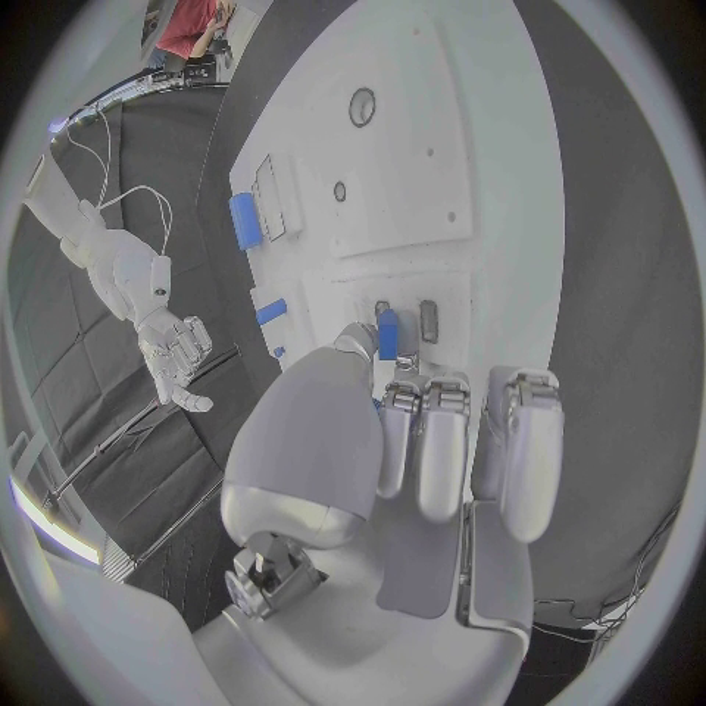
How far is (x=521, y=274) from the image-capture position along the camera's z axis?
0.08 meters

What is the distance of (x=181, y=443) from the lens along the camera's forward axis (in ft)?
2.63

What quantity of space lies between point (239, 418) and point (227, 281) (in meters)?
0.86

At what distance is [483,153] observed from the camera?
7.3 cm

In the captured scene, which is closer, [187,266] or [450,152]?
[450,152]

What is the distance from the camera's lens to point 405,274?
0.13m

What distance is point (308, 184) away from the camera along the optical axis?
157 mm

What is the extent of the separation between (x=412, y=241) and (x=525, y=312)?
7.7 centimetres

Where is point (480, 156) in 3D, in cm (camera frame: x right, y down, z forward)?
(6.7, -8.4, 7.5)

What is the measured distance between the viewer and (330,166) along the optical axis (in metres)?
0.13

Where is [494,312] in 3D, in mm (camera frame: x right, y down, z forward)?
(84, -20, 103)

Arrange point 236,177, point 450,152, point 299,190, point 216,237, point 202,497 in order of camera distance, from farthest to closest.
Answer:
point 202,497
point 216,237
point 236,177
point 299,190
point 450,152

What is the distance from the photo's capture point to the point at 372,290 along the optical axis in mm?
150

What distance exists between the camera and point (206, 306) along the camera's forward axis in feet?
2.80

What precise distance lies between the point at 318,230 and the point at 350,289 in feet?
0.19

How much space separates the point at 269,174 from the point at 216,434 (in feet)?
4.04

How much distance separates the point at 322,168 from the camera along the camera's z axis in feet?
0.44

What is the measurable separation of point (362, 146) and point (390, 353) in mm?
114

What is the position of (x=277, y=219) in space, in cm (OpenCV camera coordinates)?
(-8.0, -10.9, 17.8)

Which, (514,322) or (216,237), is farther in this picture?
(216,237)

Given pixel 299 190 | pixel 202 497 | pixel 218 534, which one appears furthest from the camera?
pixel 202 497

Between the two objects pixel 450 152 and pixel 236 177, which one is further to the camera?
pixel 236 177

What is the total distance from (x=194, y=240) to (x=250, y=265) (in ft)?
2.80
